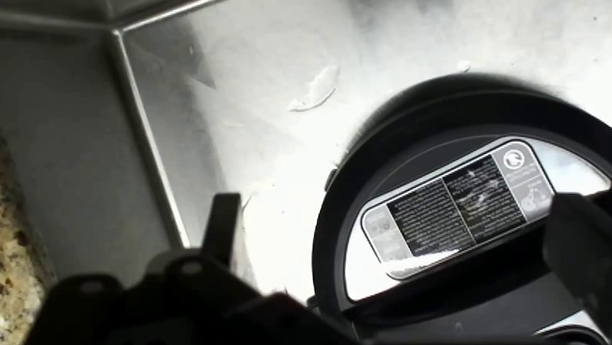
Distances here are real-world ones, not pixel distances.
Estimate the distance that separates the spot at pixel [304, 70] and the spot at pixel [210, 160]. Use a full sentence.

The straight-line distance between the spot at pixel [304, 70] and the spot at pixel [210, 160] is 0.095 m.

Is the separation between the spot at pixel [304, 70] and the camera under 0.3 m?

nope

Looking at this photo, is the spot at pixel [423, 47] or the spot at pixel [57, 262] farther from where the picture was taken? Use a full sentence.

When the spot at pixel [423, 47] and the spot at pixel [57, 262] are compared by camera distance, the farther is the spot at pixel [423, 47].

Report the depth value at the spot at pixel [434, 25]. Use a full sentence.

The distance between the lens and the spot at pixel [434, 25] is 0.362 m.

